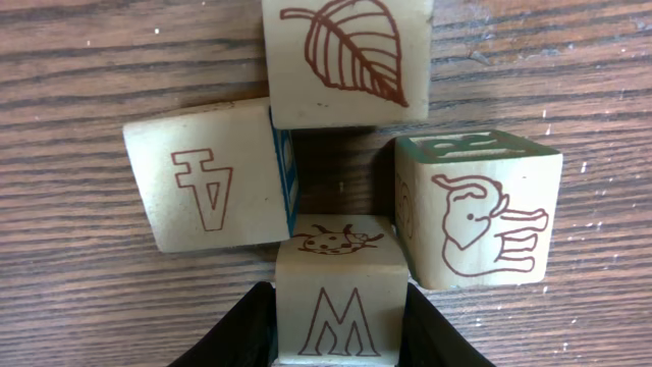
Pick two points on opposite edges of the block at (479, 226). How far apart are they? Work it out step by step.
Actual size ≈ 3.9 cm
Opposite edges: (477, 132), (481, 285)
Size in pixels = √((481 - 477)² + (285 - 132)²) = 153 px
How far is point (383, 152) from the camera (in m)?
0.096
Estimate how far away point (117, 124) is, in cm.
9.5
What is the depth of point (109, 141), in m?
0.096
